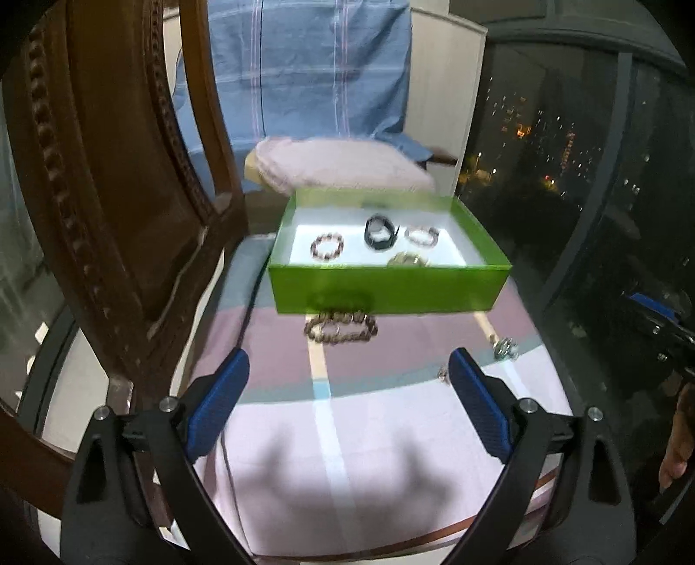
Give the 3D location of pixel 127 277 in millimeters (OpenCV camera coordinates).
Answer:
(-142, 1, 129)

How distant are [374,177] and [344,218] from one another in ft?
0.313

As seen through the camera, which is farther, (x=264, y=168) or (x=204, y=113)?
(x=264, y=168)

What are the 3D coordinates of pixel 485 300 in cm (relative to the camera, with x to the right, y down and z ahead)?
(17.2, 3.1, 29.8)

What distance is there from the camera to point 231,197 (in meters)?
0.315

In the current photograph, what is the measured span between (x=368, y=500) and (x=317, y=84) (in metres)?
1.120

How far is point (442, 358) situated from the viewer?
10.22 inches

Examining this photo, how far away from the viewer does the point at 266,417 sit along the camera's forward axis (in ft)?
0.662

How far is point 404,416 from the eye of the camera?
21.1 cm

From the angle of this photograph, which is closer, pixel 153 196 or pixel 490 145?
pixel 153 196

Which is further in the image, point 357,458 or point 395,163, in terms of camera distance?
point 395,163

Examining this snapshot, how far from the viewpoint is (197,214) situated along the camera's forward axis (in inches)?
9.28

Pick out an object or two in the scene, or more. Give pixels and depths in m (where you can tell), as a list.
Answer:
- carved wooden chair (109, 217)
- dark bead bracelet (327, 246)
- black watch (380, 231): 0.433 m
- brown bead bracelet (341, 328)
- green box (391, 289): 0.276 m
- pale bead bracelet (421, 235)

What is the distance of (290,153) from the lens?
0.531 metres

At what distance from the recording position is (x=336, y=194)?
41.4 cm

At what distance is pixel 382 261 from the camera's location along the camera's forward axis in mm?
385

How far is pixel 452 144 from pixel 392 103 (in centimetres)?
36.6

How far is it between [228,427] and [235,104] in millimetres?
1002
